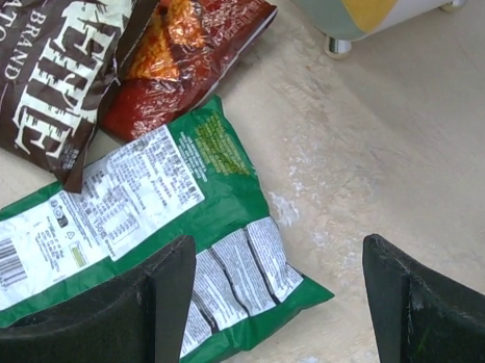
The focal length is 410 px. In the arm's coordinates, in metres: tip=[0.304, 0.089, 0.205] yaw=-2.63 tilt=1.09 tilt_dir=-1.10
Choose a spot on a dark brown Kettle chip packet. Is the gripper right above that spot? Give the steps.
Dark brown Kettle chip packet: at (40, 36)
Going straight down, the gripper lands at: (262, 259)
Error right in the picture ≈ -0.167 m
Error up in the picture ≈ 0.162 m
Picture right, in the arm's axes = (cos(yaw), sin(yaw)) = (cos(-2.63), sin(-2.63)) = (-0.872, -0.490)
Picture up, in the arm's axes = (-sin(yaw), cos(yaw)) = (0.490, -0.872)
Move = error right × picture right + error up × picture up = -0.167 × (-0.872, -0.490) + 0.162 × (0.490, -0.872) = (0.225, -0.059) m
Goal = tip + move = (0.304, 0.089) + (0.225, -0.059) = (0.529, 0.030) m
Distance to move = √(0.225² + (-0.059)²) = 0.233 m
Lined up (within 0.02 m)? 0.233 ≥ 0.02, so no
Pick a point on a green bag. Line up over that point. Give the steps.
Green bag: at (183, 180)
Going straight down, the gripper lands at: (262, 259)
Error right in the picture ≈ -0.059 m
Error up in the picture ≈ 0.058 m
Picture right, in the arm's axes = (cos(yaw), sin(yaw)) = (cos(-2.63), sin(-2.63)) = (-0.872, -0.490)
Picture up, in the arm's axes = (-sin(yaw), cos(yaw)) = (0.490, -0.872)
Move = error right × picture right + error up × picture up = -0.059 × (-0.872, -0.490) + 0.058 × (0.490, -0.872) = (0.080, -0.022) m
Goal = tip + move = (0.304, 0.089) + (0.080, -0.022) = (0.384, 0.067) m
Distance to move = √(0.080² + (-0.022)²) = 0.083 m
Lined up before the move (within 0.02 m)? 0.083 ≥ 0.02, so no
